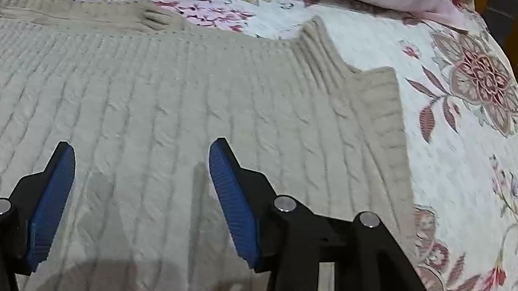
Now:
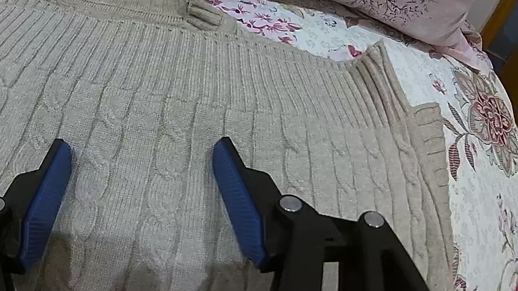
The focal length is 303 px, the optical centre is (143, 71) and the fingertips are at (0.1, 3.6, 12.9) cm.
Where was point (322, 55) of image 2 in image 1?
[270, 37]
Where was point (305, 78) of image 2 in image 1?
[244, 59]
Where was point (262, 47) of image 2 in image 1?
[206, 37]
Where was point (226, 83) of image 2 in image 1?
[172, 71]
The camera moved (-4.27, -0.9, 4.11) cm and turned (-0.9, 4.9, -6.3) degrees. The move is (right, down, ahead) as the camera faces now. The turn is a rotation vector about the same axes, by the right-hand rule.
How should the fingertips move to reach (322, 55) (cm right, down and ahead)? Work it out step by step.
Match in image 1: (270, 37)
Lens distortion: too large to triangulate
Depth ≈ 19.0 cm
Right of the camera ≈ 12.9 cm
Down from the camera ≈ -1.2 cm
Offset = (right, down, depth) - fingertips = (12.9, -1.2, 19.0) - (0.1, 3.6, 12.9) = (12.8, -4.8, 6.1) cm
Between the fingers? no
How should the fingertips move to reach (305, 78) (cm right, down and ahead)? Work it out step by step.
Match in image 1: (244, 59)
Lens distortion: too large to triangulate
Depth ≈ 15.2 cm
Right of the camera ≈ 9.1 cm
Down from the camera ≈ 0.4 cm
Offset = (right, down, depth) - fingertips = (9.1, 0.4, 15.2) - (0.1, 3.6, 12.9) = (9.0, -3.2, 2.3) cm
Between the fingers? no
